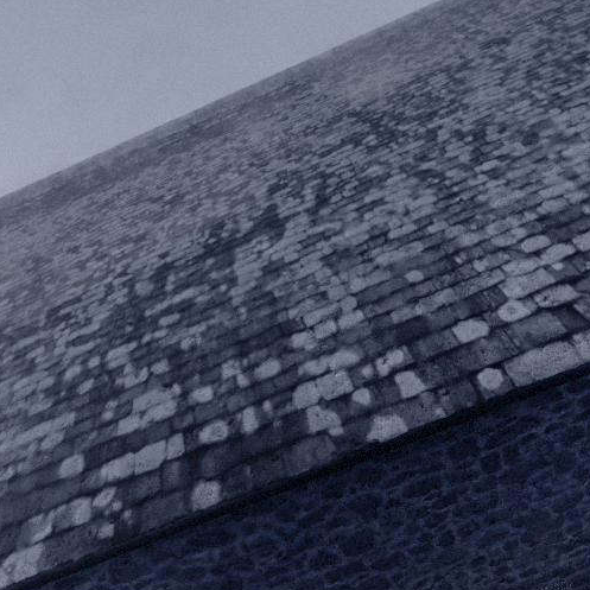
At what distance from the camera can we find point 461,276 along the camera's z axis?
4.58 metres

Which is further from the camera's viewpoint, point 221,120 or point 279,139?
point 221,120

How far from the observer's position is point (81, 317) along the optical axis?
6547mm

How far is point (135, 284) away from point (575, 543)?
23.2 ft

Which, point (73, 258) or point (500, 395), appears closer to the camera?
point (500, 395)

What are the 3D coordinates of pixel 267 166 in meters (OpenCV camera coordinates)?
(-0.51, -2.45, 7.56)

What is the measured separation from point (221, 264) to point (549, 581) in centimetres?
597

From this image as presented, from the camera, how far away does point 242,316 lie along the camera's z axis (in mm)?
5292

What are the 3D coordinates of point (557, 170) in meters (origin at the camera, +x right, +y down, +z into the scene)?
(3.58, -1.69, 5.08)

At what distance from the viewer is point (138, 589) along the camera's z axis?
422 cm

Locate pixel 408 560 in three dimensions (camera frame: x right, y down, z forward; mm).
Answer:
(1294, 3020, 4057)

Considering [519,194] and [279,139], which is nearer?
[519,194]

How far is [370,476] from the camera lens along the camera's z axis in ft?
13.0

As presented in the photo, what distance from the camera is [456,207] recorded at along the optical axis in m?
5.26

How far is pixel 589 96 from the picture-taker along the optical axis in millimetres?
5731

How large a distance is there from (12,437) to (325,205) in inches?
220

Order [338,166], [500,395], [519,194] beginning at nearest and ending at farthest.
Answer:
[500,395], [519,194], [338,166]

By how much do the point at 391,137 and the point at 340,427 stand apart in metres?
5.20

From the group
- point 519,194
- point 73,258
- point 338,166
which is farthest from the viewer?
point 73,258

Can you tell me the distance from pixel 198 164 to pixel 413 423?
23.5 ft

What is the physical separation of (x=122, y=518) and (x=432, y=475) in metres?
3.39

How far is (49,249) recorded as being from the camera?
27.7ft

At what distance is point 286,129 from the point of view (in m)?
8.23
